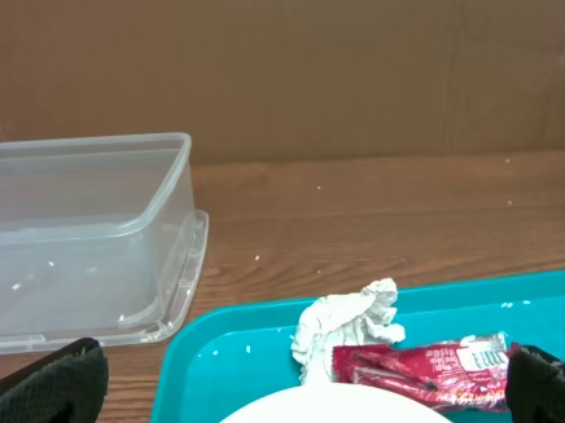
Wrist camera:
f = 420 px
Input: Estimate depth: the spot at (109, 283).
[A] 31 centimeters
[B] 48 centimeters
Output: A
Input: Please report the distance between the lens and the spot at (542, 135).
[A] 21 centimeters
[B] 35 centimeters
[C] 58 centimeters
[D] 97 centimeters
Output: C
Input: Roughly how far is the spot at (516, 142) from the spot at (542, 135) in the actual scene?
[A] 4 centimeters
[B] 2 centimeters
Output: A
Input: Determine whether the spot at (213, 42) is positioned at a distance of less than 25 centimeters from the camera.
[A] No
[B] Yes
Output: A
